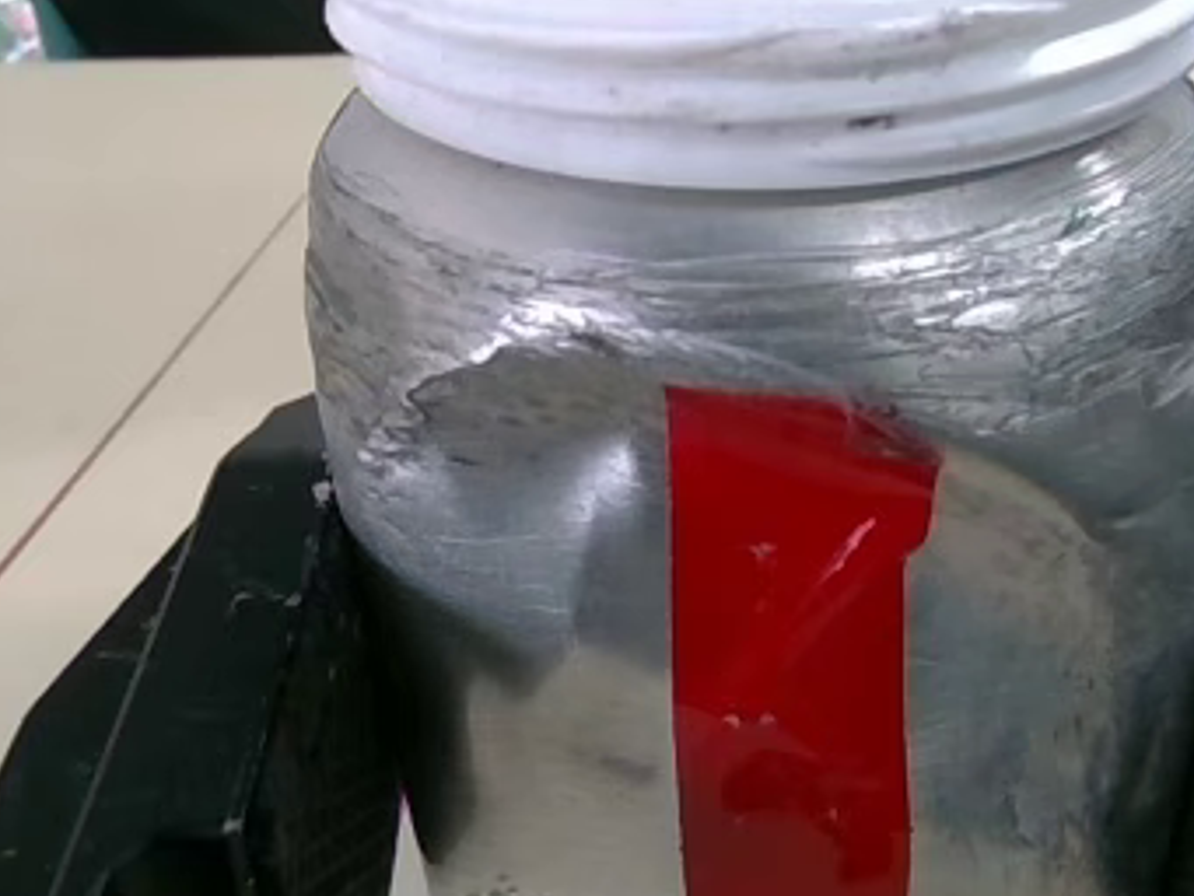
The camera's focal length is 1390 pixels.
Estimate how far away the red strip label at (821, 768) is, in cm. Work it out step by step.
Physical size ≈ 1.0 cm
Edges: (681, 768), (905, 768)
Apparent size = 905 - 681 = 224 px
Distance from the camera = focal length × physical size / apparent size = 1390 × 1.0 / 224 = 6.2 cm
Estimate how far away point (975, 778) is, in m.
0.065
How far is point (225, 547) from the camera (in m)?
0.072
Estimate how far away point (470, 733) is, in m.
0.071
